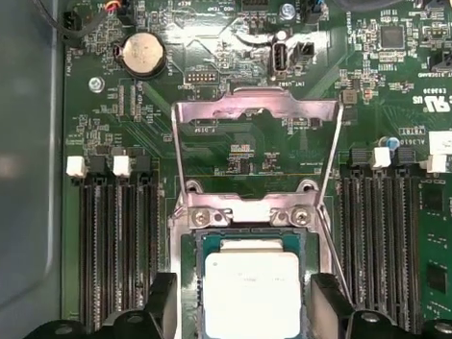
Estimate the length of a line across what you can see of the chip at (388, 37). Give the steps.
True size ~ 1.2 cm
Endpoints: (380, 37), (404, 37)
Size in the image = 404 - 380 = 24 px
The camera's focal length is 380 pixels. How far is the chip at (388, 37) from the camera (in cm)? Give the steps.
Distance from the camera = focal length * true size / size in the image = 380 * 1.2 / 24 = 19.0 cm
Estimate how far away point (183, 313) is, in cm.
17.8
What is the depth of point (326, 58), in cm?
18.7
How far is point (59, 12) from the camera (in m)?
0.183
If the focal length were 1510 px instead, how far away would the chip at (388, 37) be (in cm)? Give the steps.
Distance from the camera = focal length * true size / size in the image = 1510 * 1.2 / 24 = 75.5 cm
